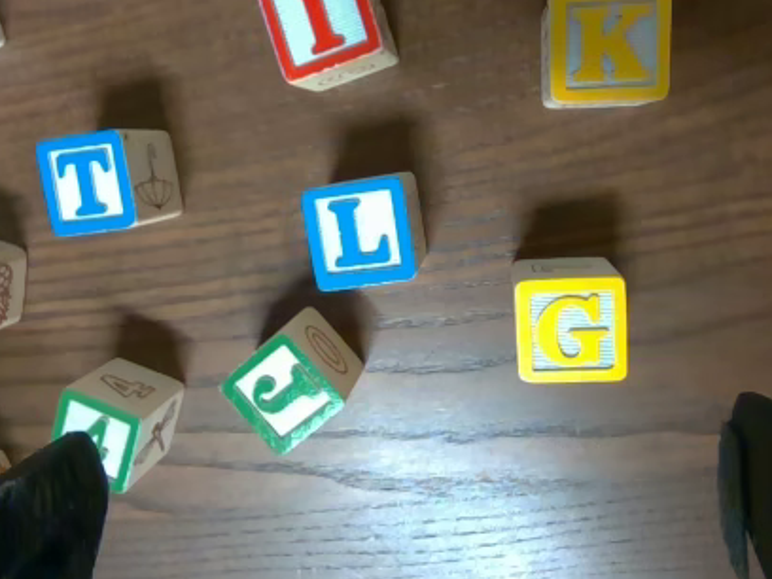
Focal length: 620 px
Which way would a fan aimed from the yellow cube at (x=570, y=290) at the red-lettered cube at (x=320, y=6) push the air, left or right as seen by the camera?
Options: right | left
-> left
To widen the gap between the yellow cube at (x=570, y=290) and the red-lettered cube at (x=320, y=6) by moving only the red-lettered cube at (x=320, y=6), should it be shoved left or right in the image?
Options: right | left
-> left
In pixel coordinates with the origin at the top-left and y increasing downward, which has the larger y value: the red-lettered cube at (x=320, y=6) or the yellow cube at (x=570, y=290)?
Options: the yellow cube | the red-lettered cube
-> the yellow cube
If a waterline drawn on the image rose steadily from its bottom edge, which of the red-lettered cube at (x=320, y=6) or the yellow cube at (x=570, y=290) would it reach last?
Options: the red-lettered cube | the yellow cube
-> the red-lettered cube
